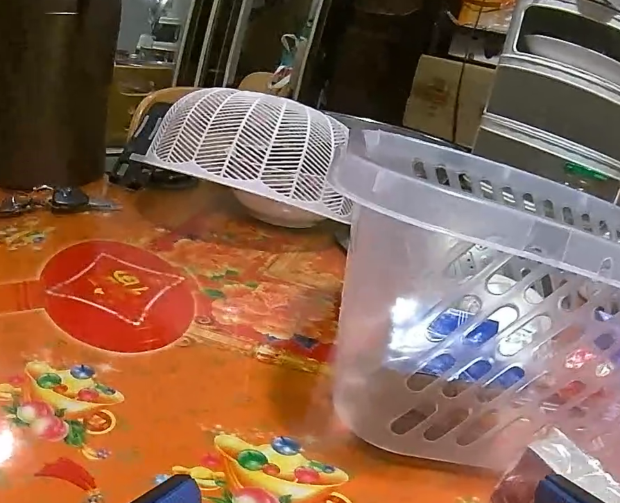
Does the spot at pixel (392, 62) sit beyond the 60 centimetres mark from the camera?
yes
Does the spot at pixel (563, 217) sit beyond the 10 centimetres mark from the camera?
yes
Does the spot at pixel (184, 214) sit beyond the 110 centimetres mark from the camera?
no
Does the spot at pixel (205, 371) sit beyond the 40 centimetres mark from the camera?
no
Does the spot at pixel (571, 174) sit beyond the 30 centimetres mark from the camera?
yes
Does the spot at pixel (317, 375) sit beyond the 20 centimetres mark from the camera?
yes
